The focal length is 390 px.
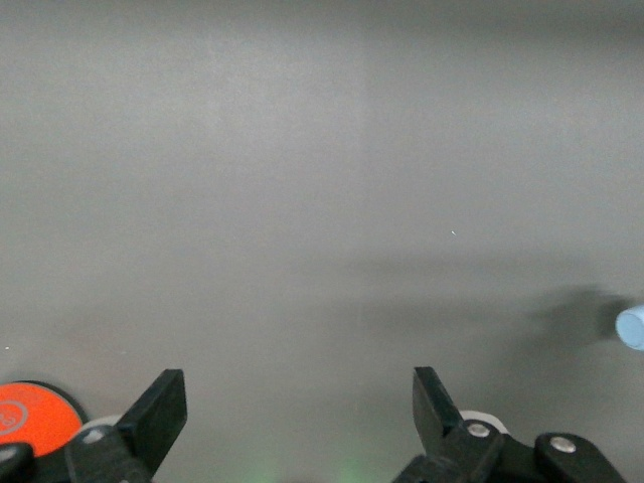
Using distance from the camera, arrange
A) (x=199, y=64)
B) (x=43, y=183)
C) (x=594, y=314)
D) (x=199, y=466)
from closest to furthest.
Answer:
(x=199, y=64)
(x=43, y=183)
(x=594, y=314)
(x=199, y=466)

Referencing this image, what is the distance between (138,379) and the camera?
0.633m

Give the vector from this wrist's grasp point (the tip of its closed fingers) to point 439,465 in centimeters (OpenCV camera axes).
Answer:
(3.6, -1.3, -7.7)

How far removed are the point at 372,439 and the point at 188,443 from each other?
1.027ft

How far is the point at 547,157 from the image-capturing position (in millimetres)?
557

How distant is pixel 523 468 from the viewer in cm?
9.9

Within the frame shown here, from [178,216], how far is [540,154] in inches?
21.05

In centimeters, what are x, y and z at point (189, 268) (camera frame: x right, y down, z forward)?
(-20.6, 3.4, 59.3)

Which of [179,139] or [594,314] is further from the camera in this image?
[594,314]

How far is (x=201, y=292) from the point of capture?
601mm

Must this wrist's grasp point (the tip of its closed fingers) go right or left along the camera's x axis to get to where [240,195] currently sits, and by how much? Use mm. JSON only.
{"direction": "left", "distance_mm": 112}

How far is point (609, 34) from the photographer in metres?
0.523

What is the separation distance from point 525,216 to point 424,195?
0.156 meters

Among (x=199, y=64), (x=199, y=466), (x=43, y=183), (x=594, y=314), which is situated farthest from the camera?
(x=199, y=466)

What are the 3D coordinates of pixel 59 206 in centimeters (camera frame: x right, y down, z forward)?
(-39.3, -5.8, 57.3)

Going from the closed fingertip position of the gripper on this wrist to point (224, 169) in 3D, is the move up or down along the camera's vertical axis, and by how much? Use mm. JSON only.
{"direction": "up", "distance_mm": 172}

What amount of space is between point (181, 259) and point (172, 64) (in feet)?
0.902

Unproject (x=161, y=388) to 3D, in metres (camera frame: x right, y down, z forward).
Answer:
(-0.057, 0.050, 0.134)

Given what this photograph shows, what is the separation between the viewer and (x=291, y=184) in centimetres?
56.6

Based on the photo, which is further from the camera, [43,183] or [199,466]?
[199,466]

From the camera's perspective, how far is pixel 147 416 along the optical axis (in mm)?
120

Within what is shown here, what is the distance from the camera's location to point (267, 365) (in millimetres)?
628

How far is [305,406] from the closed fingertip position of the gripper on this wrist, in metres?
0.520

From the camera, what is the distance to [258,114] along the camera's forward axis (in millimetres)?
545

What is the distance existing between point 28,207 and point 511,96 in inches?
28.24

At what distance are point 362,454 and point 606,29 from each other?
0.733 metres
